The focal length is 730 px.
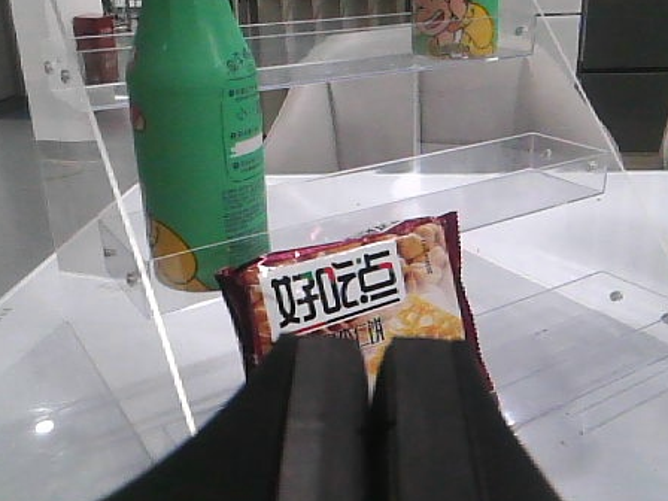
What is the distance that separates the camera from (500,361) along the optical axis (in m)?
0.504

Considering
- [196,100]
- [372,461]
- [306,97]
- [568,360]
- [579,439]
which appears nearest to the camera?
[372,461]

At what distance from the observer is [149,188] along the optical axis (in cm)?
38.3

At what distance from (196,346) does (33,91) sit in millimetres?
213

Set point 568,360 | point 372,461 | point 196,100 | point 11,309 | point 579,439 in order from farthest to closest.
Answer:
point 11,309
point 568,360
point 579,439
point 196,100
point 372,461

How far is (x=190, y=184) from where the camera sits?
370 millimetres

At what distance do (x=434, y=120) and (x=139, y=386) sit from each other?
27.53 inches

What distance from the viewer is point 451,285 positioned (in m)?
0.408

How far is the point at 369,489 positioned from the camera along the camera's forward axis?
0.081 meters

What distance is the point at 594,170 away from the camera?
527 millimetres

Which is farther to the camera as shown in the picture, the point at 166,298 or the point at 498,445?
the point at 166,298

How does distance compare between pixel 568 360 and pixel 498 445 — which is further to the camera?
pixel 568 360

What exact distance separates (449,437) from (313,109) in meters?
0.963

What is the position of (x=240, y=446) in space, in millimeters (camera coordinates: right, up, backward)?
(-10, -22, -83)

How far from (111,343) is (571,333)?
1.121 ft

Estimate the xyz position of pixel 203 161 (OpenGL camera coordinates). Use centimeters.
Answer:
(-6.5, 4.4, -36.7)

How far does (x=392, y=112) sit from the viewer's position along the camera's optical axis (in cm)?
106.1

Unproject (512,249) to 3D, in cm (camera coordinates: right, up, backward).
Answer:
(16.9, 0.1, -68.8)

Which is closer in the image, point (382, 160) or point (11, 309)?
point (11, 309)

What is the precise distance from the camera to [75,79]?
400mm

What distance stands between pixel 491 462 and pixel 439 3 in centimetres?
48.3

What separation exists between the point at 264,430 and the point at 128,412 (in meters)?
0.411

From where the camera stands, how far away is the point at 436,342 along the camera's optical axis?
0.112 metres
